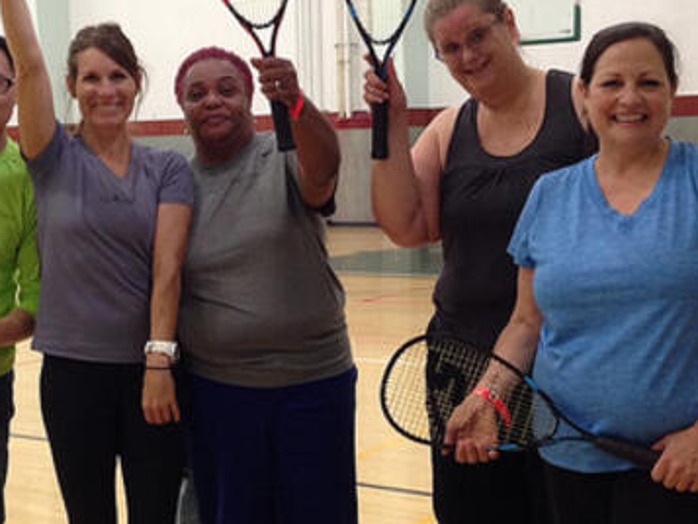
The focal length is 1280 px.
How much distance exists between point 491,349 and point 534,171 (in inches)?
17.1

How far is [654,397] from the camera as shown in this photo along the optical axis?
7.97 feet

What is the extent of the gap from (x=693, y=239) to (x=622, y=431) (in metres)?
0.38

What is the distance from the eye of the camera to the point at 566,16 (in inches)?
619

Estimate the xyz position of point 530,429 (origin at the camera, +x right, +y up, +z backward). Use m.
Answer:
(0.38, -0.36, -2.76)

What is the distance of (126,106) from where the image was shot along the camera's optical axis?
3365 mm

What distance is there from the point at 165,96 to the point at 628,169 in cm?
1915

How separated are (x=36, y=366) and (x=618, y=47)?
280 inches

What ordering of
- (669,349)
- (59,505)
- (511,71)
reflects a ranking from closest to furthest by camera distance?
1. (669,349)
2. (511,71)
3. (59,505)

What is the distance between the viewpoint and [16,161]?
340 cm

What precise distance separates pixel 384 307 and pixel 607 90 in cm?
883

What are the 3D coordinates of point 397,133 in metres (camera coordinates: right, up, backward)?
(0.12, 0.31, -3.13)

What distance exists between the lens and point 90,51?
3.27 metres

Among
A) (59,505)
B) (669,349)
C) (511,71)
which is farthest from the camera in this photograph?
(59,505)

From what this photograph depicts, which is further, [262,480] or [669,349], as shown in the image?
[262,480]

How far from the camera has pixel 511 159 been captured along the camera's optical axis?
3.10 m

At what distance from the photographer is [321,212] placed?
133 inches

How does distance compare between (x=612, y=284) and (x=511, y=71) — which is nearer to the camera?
(x=612, y=284)

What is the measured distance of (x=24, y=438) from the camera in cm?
679

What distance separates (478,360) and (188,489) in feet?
3.64

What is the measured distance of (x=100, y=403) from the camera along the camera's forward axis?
3265 millimetres

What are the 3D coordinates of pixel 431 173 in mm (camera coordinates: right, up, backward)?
(204, 222, -3223)

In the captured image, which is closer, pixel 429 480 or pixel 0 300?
pixel 0 300
